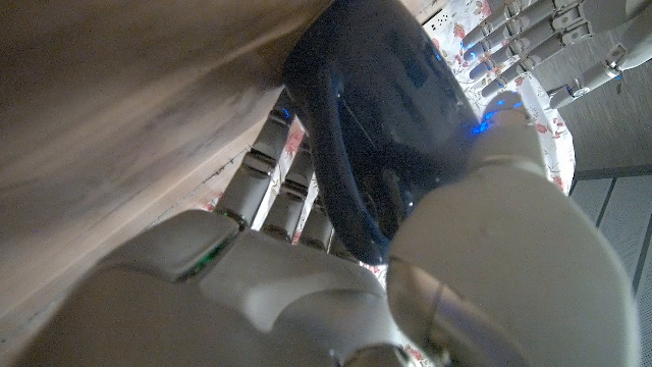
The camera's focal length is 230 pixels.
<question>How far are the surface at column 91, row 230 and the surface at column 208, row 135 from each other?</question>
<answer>7.1 centimetres</answer>
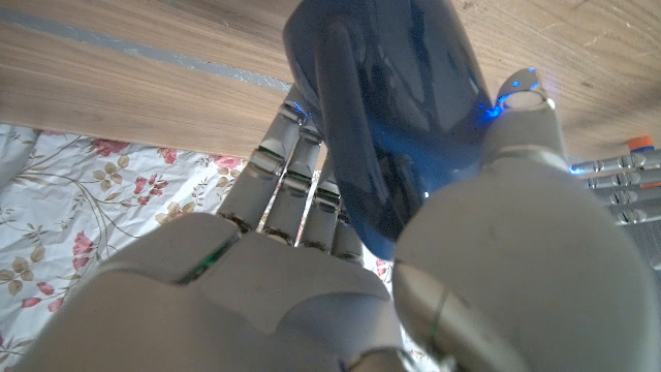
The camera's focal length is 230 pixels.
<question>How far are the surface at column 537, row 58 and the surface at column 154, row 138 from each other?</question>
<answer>57.4 centimetres</answer>
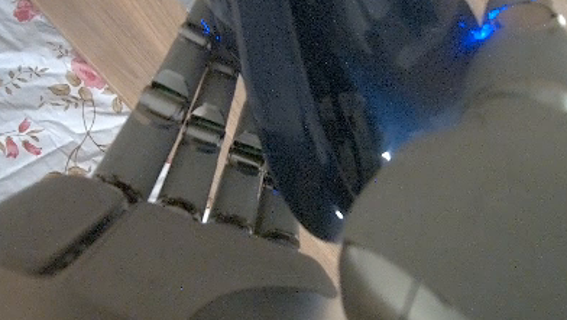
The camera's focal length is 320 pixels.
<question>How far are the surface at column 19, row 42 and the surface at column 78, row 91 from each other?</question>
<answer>8.7 centimetres</answer>
